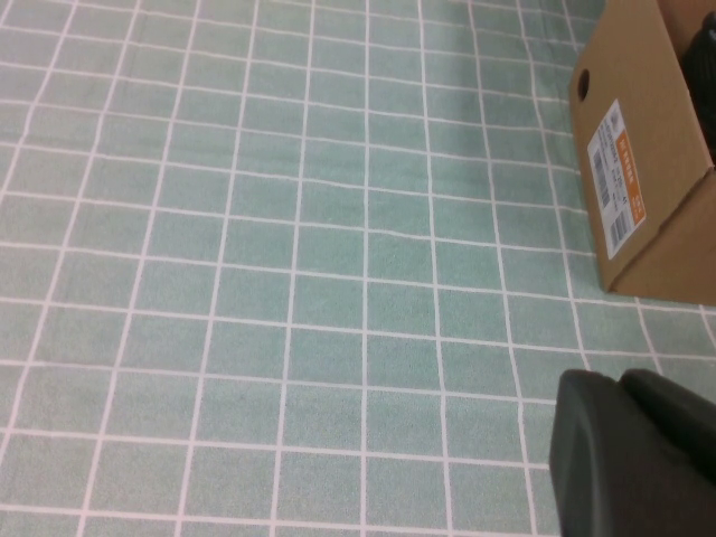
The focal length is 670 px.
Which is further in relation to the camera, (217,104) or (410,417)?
(217,104)

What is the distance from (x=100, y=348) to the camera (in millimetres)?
389

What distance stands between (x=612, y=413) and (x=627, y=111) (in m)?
0.410

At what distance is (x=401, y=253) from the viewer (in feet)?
1.490

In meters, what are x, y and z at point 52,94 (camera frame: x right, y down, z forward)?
(-0.216, -0.131, 0.487)

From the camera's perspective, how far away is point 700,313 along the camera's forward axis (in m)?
0.461

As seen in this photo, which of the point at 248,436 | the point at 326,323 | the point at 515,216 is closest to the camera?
the point at 248,436

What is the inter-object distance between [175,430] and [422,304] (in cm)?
16.9

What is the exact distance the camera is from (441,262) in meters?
0.455

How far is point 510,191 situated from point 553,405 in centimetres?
16.6

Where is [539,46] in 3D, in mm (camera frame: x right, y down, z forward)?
(161, -202, 592)

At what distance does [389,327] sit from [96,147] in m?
0.237

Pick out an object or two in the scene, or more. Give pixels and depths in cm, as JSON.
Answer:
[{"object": "white-and-orange barcode label", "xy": [618, 178], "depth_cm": 45.5}]

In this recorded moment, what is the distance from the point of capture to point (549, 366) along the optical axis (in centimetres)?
42.3

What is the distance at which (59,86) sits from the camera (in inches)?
19.37

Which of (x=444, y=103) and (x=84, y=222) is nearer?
(x=84, y=222)

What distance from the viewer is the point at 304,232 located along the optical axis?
45.2 centimetres

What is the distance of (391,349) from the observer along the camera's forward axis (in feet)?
1.358
